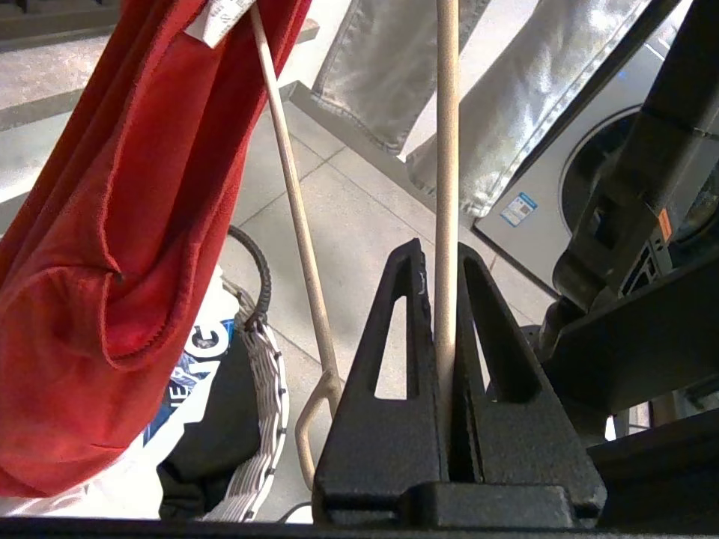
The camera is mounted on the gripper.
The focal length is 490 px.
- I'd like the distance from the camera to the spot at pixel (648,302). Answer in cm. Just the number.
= 17.8
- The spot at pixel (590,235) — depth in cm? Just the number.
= 46.4
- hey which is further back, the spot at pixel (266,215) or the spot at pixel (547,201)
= spot at pixel (547,201)
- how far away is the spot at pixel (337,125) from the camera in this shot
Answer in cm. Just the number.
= 155.6
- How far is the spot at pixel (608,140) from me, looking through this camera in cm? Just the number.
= 129.5
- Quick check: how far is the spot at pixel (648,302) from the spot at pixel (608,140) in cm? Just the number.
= 131.4
